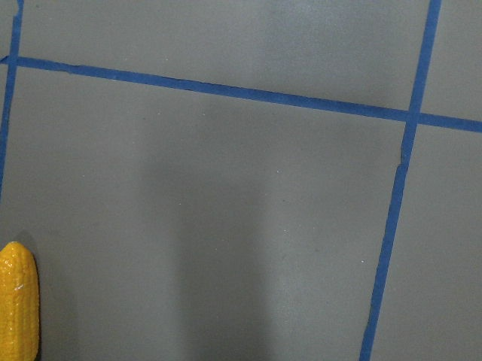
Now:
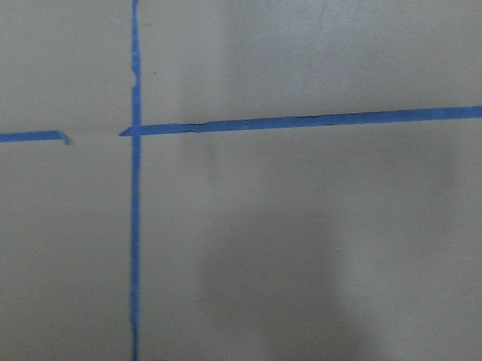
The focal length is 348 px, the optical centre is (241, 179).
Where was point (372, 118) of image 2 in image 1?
[226, 90]
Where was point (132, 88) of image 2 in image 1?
[14, 17]
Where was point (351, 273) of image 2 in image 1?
[184, 225]
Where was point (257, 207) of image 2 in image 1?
[113, 153]
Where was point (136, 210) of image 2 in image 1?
[3, 137]
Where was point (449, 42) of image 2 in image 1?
[304, 33]
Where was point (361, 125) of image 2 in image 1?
[216, 95]
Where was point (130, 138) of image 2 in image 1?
[7, 66]
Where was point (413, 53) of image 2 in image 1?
[271, 37]
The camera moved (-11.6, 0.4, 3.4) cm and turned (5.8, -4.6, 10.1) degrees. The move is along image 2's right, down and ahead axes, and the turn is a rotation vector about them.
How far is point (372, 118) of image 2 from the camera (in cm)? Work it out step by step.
Match in image 1: (226, 90)
Lens distortion: small
With the camera's turn undone = (226, 90) rotated by (-5.8, 4.6, -10.1) degrees = (242, 128)
Shift in x = 242 − 372 = -130 px
Pixels from centre = 242 − 241 = 1 px
Depth = (focal length × move right − pixels from centre × move ahead) / shift = (348 × (-11.6) − 1 × 3.4) / (-130) = (-4036.8 − 3.4) / (-130) = -4040.2 / (-130) = 31.1 cm
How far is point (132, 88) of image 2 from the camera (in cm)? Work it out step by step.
Match in image 1: (14, 17)
Lens distortion: small
With the camera's turn undone = (14, 17) rotated by (-5.8, 4.6, -10.1) degrees = (39, 100)
Shift in x = 39 − 132 = -93 px
Pixels from centre = 39 − 241 = -202 px
Depth = (focal length × move right − pixels from centre × move ahead) / shift = (348 × (-11.6) − (-202) × 3.4) / (-93) = (-4036.8 − (-686.8)) / (-93) = -3350 / (-93) = 36.0 cm
